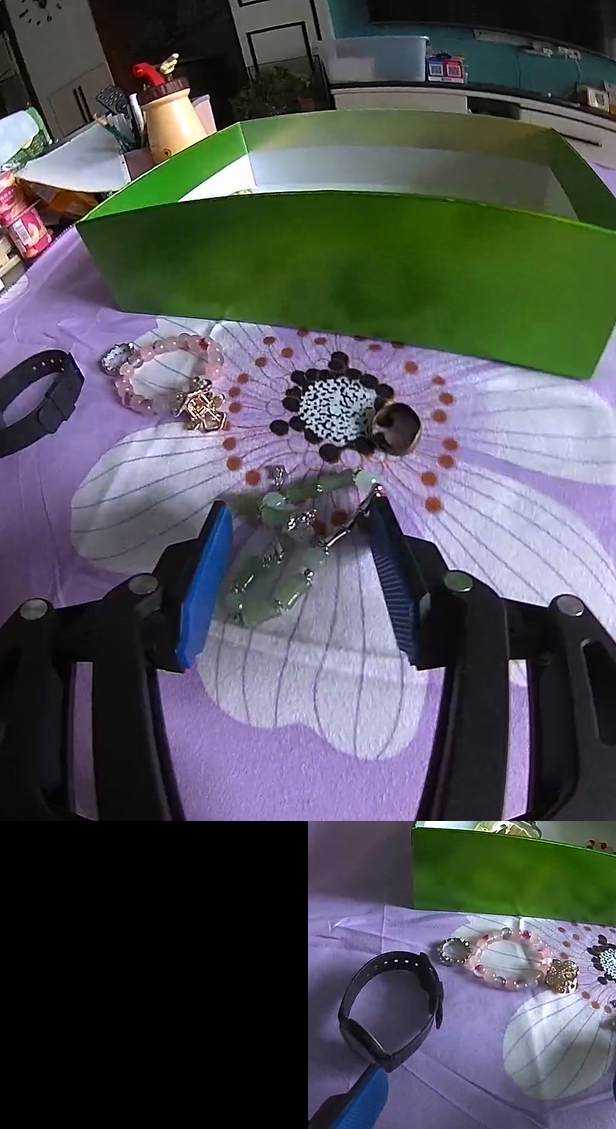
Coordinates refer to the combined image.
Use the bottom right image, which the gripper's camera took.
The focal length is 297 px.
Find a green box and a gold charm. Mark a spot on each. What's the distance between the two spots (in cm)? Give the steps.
Green box: at (548, 885), depth ~ 20.4 cm
Gold charm: at (560, 975), depth ~ 19.9 cm
Offset across the image ~ 6.5 cm
Depth offset = 20.4 - 19.9 = 0.5 cm
Straight-line distance = sqrt(offset across the image**2 + depth offset**2) = sqrt(6.5**2 + 0.5**2) = 6.5 cm
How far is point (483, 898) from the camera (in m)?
0.211
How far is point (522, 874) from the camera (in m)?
0.194
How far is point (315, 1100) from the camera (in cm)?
13.3
